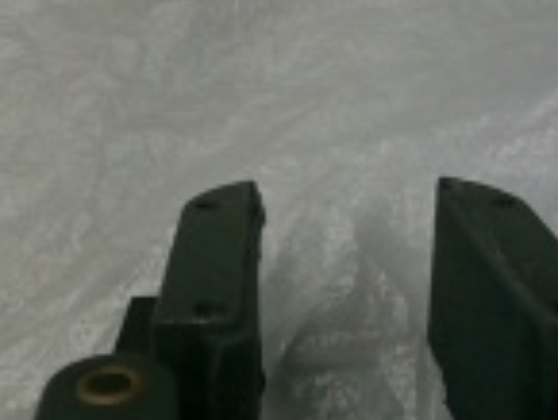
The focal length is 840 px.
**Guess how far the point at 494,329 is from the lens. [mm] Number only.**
79

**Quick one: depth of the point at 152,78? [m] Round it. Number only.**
0.13

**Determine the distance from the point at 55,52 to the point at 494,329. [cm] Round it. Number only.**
9

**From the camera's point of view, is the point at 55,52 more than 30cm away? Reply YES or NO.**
NO

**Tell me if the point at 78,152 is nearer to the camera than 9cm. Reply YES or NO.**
NO

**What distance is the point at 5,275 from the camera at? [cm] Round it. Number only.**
12

